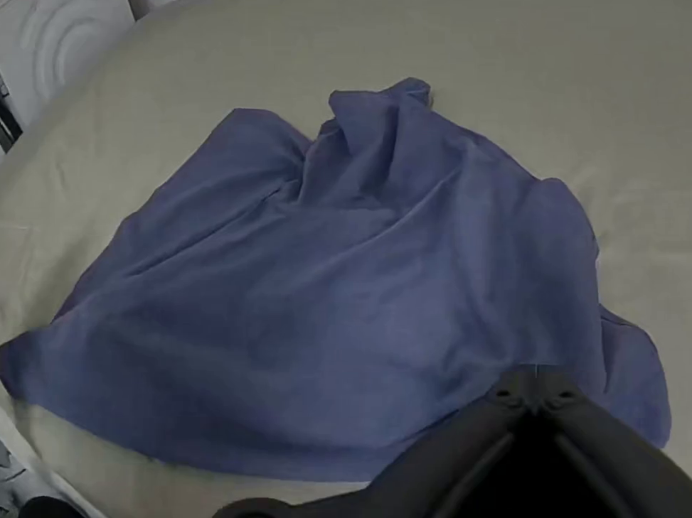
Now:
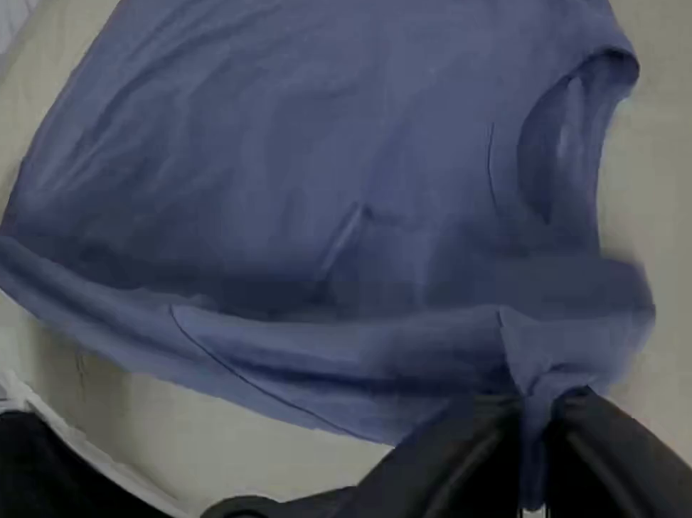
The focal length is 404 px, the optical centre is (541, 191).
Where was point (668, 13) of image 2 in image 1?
out of view
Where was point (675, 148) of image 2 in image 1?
out of view
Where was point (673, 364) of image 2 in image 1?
out of view
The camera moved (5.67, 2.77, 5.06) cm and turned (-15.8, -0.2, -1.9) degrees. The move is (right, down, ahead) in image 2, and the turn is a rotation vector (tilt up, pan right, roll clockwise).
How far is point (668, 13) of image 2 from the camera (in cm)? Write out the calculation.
Match in image 1: out of view, so can't triangulate
Depth: about 34.0 cm
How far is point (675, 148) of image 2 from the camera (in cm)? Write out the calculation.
Match in image 1: out of view, so can't triangulate
Depth: about 27.2 cm
